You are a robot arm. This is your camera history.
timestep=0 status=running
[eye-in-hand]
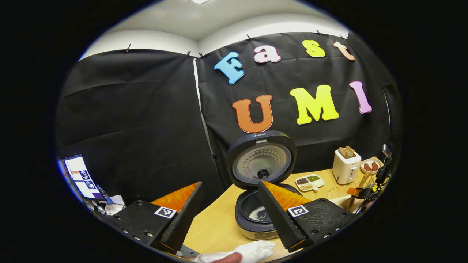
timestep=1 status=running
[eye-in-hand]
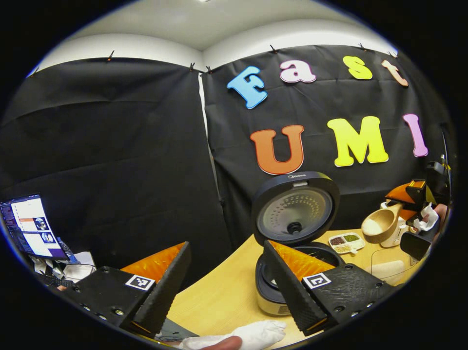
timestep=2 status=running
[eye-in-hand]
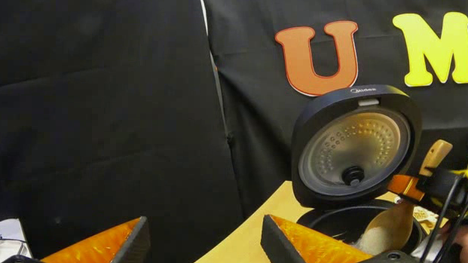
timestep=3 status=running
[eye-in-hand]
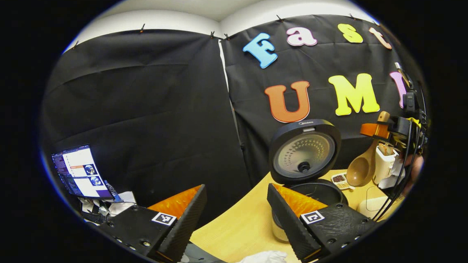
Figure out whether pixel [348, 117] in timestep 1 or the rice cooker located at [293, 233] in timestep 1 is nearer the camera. The nearer one is the rice cooker located at [293, 233] in timestep 1.
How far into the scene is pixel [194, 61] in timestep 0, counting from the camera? Its depth is about 0.969 meters.
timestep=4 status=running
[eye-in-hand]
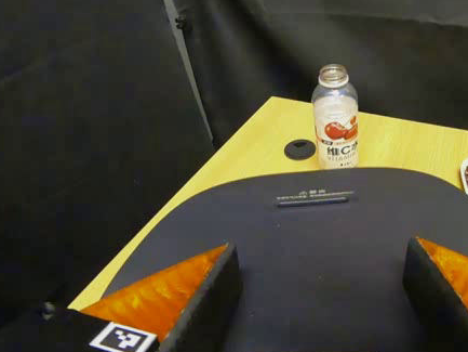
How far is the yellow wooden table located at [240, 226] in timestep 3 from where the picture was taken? Roughly 0.342 meters.
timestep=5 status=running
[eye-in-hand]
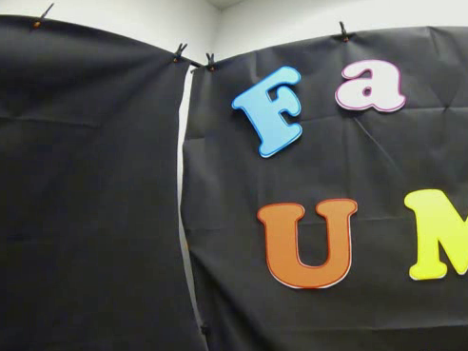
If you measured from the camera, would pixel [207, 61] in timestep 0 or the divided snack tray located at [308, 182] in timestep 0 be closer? That would be the divided snack tray located at [308, 182] in timestep 0.
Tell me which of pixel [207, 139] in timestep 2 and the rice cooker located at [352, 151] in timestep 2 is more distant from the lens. Looks like pixel [207, 139] in timestep 2.
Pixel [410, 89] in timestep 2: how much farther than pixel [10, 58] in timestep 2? Just about 0.189 meters.
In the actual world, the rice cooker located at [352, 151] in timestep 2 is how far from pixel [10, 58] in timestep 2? Around 0.889 meters, point to point.
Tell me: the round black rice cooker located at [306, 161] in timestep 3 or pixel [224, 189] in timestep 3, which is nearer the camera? The round black rice cooker located at [306, 161] in timestep 3, by the look of it.
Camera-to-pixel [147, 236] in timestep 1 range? About 0.669 meters.
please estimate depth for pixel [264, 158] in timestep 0 It's roughly 0.338 meters from the lens.
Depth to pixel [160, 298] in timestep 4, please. Its depth is about 0.121 meters.
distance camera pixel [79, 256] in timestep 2 Roughly 0.083 meters.
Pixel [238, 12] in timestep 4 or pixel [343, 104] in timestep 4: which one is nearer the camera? Pixel [343, 104] in timestep 4 is in front.
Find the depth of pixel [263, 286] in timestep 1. Its depth is about 0.252 meters.
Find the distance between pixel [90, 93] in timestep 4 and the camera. I'd estimate 0.742 meters.
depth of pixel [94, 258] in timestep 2 The camera is 0.085 meters from pixel [94, 258] in timestep 2.
